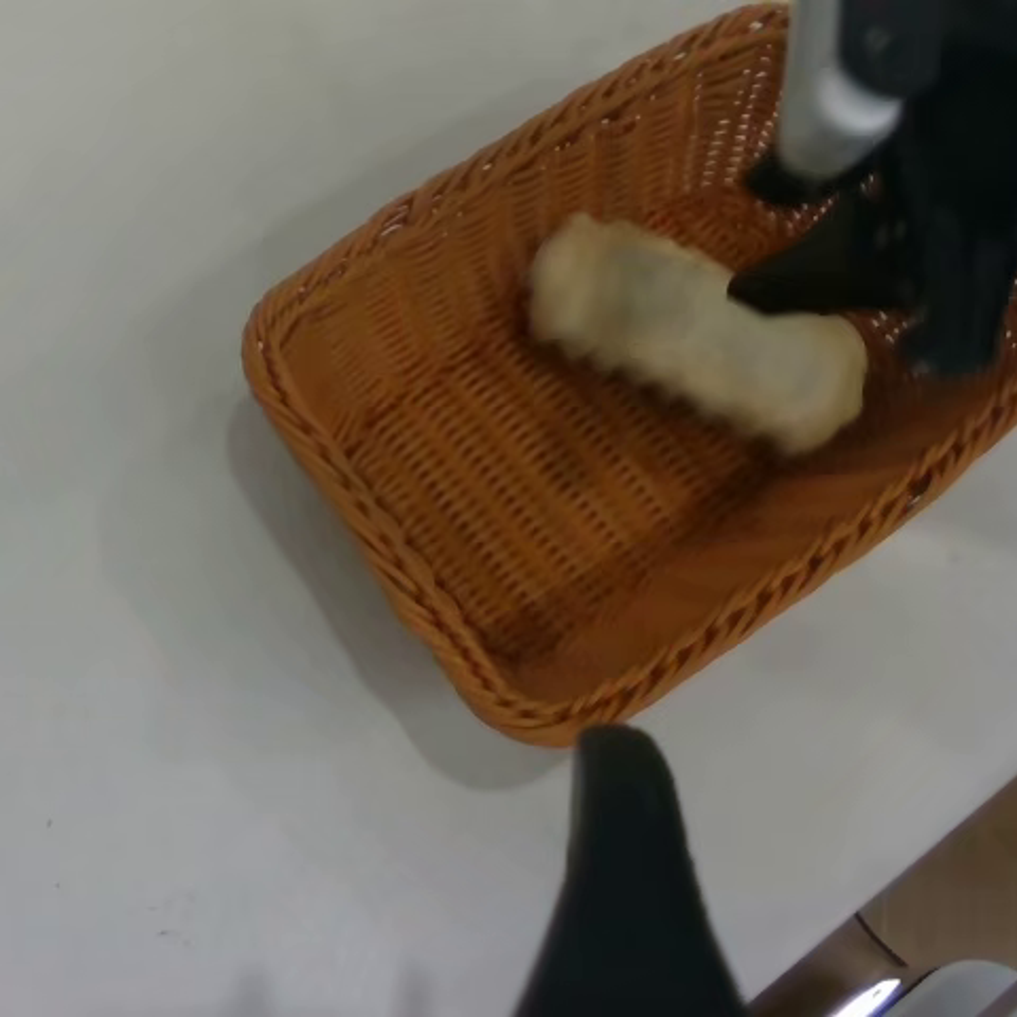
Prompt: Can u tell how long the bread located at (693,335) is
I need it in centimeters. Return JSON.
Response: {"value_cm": 14.3}

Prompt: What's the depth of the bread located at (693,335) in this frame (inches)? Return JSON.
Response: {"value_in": 20.1}

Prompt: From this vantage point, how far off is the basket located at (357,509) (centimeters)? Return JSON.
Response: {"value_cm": 43.0}

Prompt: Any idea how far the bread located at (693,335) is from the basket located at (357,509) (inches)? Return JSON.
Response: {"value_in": 6.6}

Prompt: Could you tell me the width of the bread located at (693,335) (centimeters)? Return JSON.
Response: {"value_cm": 5.5}

